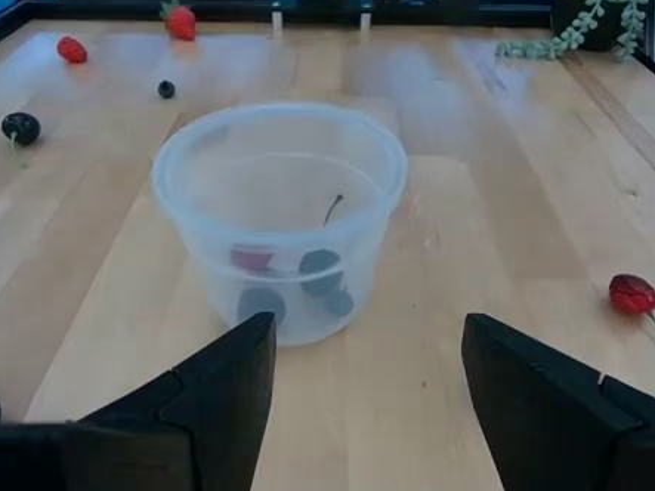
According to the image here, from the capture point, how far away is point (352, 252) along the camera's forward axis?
0.19 meters

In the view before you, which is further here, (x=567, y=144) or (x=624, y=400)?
(x=567, y=144)

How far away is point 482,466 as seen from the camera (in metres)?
0.19

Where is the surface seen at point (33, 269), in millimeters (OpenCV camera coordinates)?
(-166, 14, 269)

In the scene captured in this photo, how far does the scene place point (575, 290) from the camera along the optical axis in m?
0.27

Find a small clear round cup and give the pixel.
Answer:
[283, 204]

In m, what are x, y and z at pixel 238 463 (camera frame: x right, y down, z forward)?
(-0.014, 0.036, 0.077)

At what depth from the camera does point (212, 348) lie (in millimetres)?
85

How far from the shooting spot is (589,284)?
26.8 cm

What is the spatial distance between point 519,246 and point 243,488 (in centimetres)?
25.3

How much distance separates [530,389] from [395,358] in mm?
156

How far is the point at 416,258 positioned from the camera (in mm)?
283

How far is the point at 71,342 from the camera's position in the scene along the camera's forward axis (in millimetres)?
232

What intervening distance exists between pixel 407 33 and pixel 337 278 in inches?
18.33

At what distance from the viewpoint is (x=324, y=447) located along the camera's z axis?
0.20m

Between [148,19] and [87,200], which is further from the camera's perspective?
[148,19]

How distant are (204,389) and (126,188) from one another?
11.53 inches

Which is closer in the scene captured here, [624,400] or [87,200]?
[624,400]
